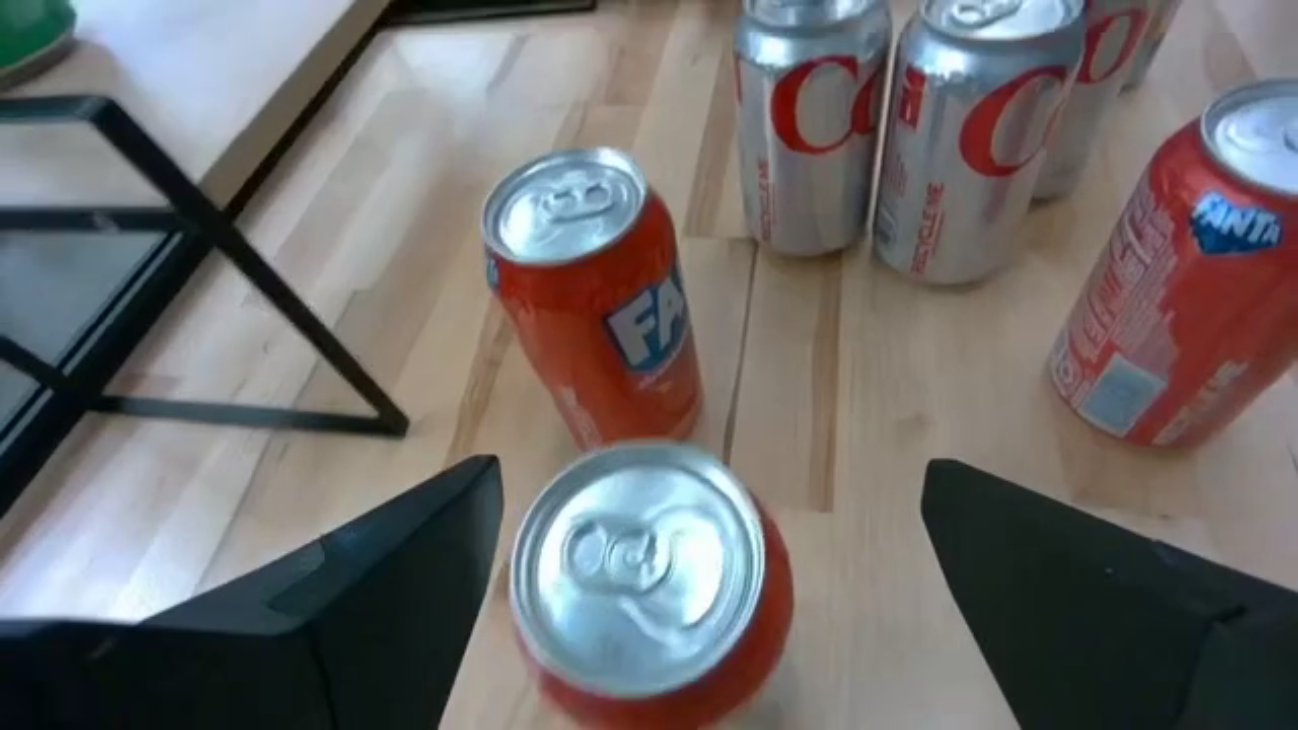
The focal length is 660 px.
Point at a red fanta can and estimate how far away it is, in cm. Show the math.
Location: (639, 578)
Endpoints: (510, 586), (791, 586)
Size in the image = 791 − 510 = 281 px
True size ≈ 6.0 cm
Depth = focal length × true size ÷ size in the image = 660 × 6.0 ÷ 281 = 14.1 cm
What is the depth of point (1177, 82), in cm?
37.2
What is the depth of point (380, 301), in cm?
37.6
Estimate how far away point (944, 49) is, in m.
0.233
